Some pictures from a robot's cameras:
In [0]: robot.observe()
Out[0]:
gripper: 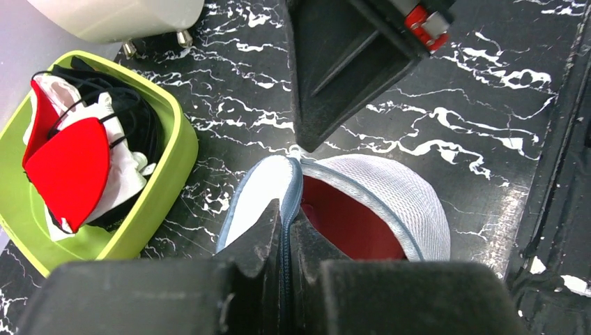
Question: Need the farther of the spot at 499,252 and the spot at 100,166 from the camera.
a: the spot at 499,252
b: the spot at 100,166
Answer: b

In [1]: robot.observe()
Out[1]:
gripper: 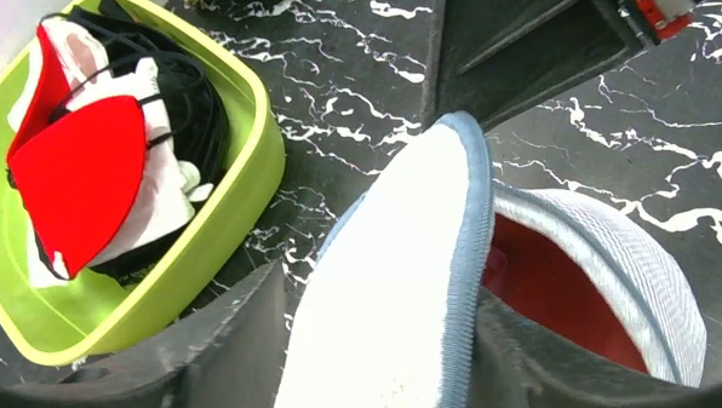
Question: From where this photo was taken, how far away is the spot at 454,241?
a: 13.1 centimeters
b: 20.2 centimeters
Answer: a

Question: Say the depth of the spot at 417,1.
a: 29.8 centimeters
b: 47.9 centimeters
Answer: b

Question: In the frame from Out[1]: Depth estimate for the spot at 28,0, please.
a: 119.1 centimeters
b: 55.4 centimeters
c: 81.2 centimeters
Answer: b

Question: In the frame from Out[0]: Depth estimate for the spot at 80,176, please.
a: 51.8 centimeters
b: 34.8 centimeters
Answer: b

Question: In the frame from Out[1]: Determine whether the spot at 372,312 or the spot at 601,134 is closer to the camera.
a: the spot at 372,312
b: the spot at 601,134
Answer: a

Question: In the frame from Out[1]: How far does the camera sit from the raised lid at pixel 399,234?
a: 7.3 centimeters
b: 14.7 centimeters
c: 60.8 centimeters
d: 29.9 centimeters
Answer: b

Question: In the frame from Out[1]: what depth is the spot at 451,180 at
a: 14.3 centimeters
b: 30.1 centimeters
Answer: a

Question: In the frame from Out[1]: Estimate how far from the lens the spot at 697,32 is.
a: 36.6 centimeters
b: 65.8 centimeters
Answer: a

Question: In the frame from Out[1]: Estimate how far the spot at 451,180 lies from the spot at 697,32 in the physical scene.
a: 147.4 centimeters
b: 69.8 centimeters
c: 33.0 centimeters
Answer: c

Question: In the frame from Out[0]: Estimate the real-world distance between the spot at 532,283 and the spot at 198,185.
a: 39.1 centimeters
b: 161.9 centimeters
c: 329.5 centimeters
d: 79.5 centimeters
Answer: a

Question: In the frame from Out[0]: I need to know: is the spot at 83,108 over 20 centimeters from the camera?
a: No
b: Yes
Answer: b

